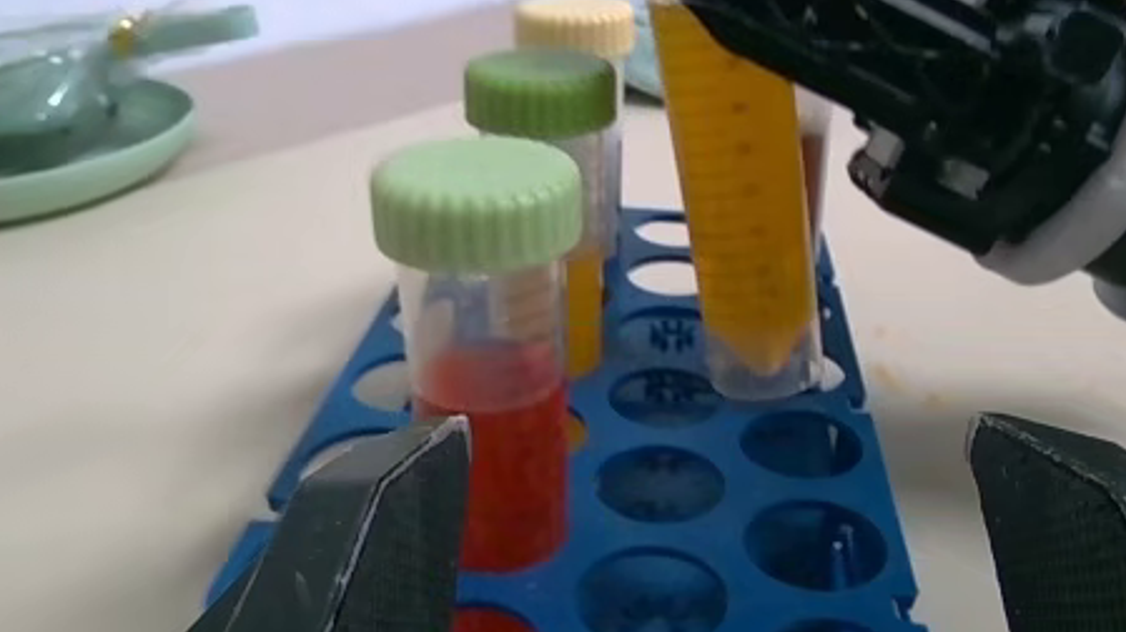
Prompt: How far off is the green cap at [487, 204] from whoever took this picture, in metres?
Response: The camera is 0.150 metres from the green cap at [487, 204].

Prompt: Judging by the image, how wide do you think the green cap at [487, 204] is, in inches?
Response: The green cap at [487, 204]: about 1.3 inches.

